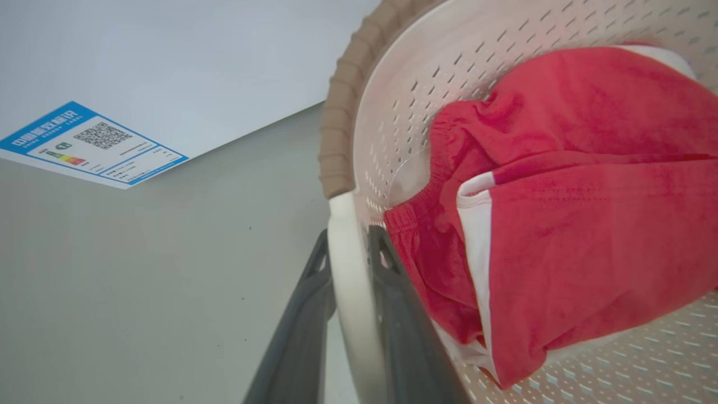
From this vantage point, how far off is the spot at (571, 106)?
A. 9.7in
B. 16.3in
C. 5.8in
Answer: C.
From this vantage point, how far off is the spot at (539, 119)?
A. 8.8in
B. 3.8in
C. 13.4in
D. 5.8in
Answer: D.
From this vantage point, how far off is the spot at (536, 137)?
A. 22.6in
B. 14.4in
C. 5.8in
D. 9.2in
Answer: C.
